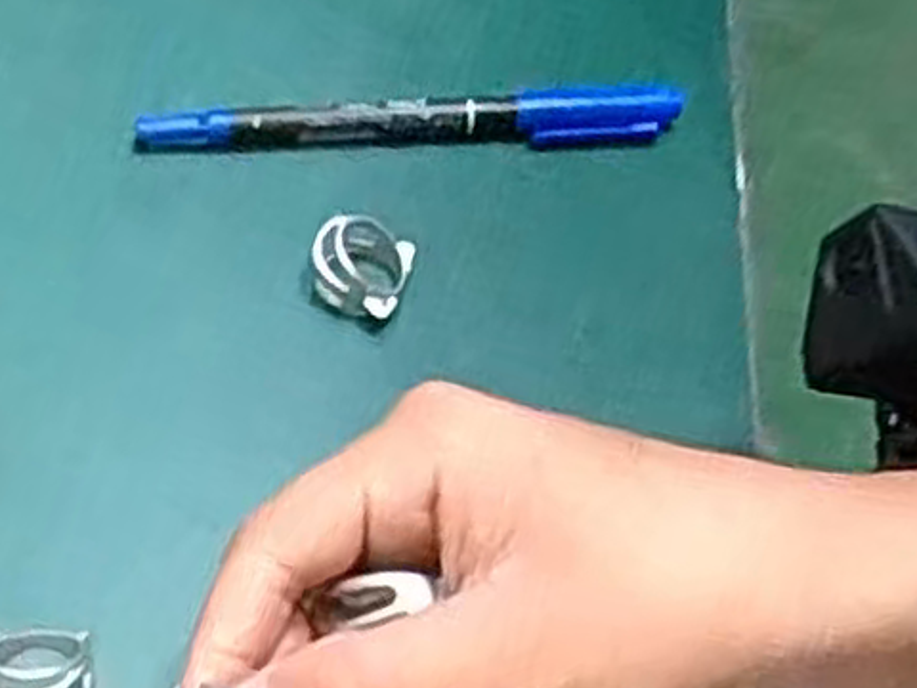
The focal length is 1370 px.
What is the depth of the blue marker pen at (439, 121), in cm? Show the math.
Edges: (131, 138), (682, 114)
Real size across the view: about 14.5 cm
Size in the image = sqrt((682 - 131)^2 + (138 - 114)^2) = 552 px
Depth = focal length * real size / size in the image = 1370 * 14.5 / 552 = 36.0 cm
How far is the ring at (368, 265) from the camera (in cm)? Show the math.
Edges: (310, 247), (406, 287)
Real size across the view: about 2.5 cm
Size in the image = sqrt((406 - 310)^2 + (287 - 247)^2) = 104 px
Depth = focal length * real size / size in the image = 1370 * 2.5 / 104 = 32.9 cm
